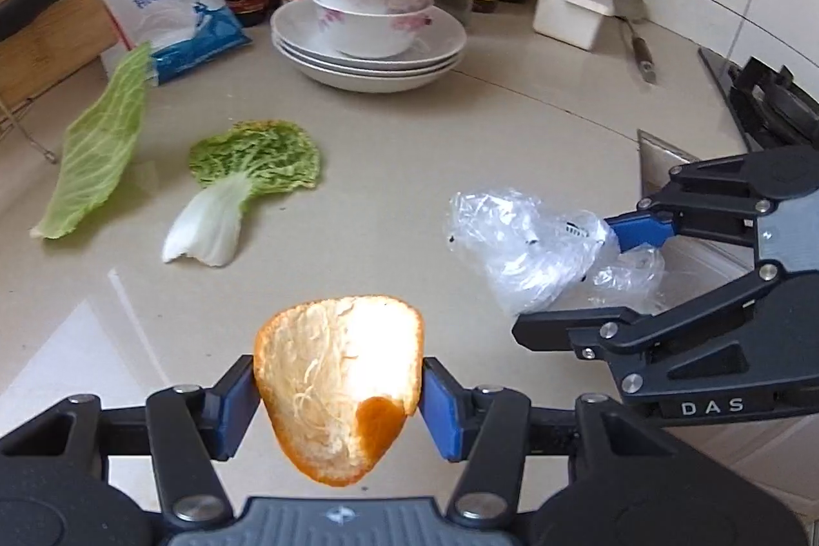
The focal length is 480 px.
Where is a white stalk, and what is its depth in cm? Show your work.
Location: (243, 181)
Edges: (181, 211), (241, 227)
Size in pixels = √((241 - 181)² + (227 - 211)²) = 62 px
Actual size ≈ 3.8 cm
Distance = focal length · actual size / size in pixels = 480 · 3.8 / 62 = 29.4 cm
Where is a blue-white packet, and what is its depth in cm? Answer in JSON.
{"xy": [178, 7], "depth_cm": 39.8}
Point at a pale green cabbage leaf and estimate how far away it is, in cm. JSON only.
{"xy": [101, 149], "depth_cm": 30.6}
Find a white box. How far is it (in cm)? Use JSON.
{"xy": [572, 7], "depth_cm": 50.7}
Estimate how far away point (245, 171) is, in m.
0.318
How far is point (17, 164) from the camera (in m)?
0.331
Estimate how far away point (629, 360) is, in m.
0.129
